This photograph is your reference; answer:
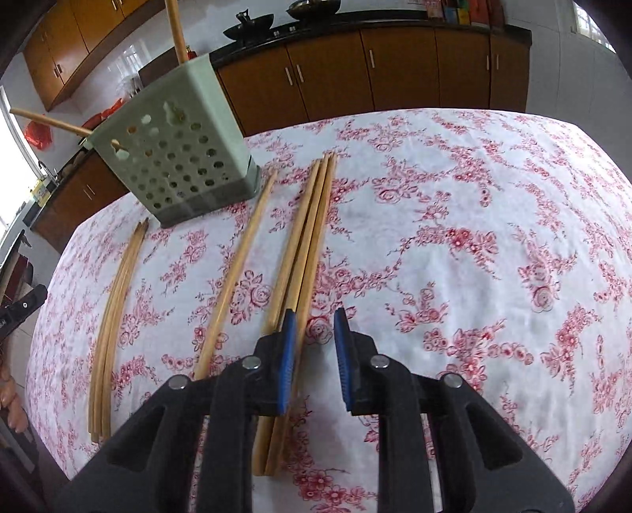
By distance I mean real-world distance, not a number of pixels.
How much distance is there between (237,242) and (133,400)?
0.161 metres

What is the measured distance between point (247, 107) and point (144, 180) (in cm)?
120.4

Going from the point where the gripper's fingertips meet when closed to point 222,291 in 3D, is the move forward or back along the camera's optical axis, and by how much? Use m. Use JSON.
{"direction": "forward", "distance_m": 0.028}

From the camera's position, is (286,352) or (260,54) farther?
(260,54)

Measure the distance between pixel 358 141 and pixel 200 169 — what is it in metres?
0.167

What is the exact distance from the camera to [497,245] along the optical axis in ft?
0.433

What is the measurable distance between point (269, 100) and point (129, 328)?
1.296 metres

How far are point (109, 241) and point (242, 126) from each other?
1183 millimetres

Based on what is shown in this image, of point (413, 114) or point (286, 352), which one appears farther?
point (413, 114)

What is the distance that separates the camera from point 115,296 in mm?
190

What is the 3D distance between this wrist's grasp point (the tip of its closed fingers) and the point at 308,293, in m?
0.023

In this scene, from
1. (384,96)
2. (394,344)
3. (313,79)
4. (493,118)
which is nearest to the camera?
(394,344)

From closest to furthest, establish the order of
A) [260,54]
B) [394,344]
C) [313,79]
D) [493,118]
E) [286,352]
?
[286,352] < [394,344] < [493,118] < [260,54] < [313,79]

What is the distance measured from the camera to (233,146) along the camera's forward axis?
0.616 ft

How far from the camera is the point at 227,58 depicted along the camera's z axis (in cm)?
85.6

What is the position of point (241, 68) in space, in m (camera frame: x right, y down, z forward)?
(-0.373, -0.966, 0.916)

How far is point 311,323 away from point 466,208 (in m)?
0.141

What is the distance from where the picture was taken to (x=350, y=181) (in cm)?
20.3

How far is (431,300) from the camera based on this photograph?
0.412 feet

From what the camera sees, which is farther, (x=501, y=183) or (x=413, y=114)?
(x=413, y=114)

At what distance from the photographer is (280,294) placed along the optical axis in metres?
0.147

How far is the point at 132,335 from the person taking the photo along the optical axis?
160 millimetres

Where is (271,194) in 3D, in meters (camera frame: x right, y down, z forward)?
(-0.041, -0.059, 0.219)

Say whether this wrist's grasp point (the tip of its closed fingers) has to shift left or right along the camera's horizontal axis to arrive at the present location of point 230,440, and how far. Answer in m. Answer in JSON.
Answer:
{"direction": "left", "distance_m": 0.022}

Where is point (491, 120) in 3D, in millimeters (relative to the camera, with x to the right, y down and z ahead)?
(249, -194, 232)

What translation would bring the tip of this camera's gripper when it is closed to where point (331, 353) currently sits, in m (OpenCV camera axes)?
(0.008, 0.015, -0.006)

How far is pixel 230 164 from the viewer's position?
7.59 inches
